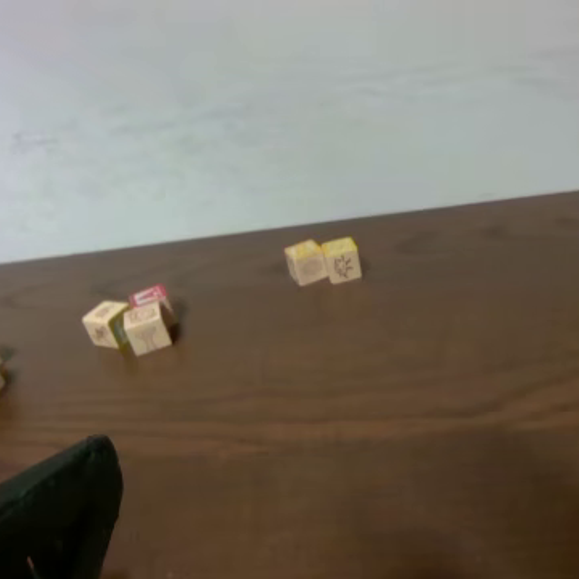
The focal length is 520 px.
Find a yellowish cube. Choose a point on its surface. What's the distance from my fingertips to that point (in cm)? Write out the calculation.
Where the fingertips would meet: at (365, 479), depth ≈ 9.5 cm
Yellowish cube: at (341, 248), depth ≈ 47.4 cm
Forward = object depth - fingertip depth = 47.4 - 9.5 = 37.9 cm
Right of the fingertips ≈ -2.2 cm
Down from the fingertips ≈ -7.0 cm
Straight-line distance = sqrt(forward^2 + right^2 + down^2) = sqrt(37.9^2 + (-2.2)^2 + (-7.0)^2) = 38.6 cm
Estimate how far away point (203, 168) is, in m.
0.58
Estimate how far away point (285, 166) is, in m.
0.58
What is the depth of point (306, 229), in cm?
60.4
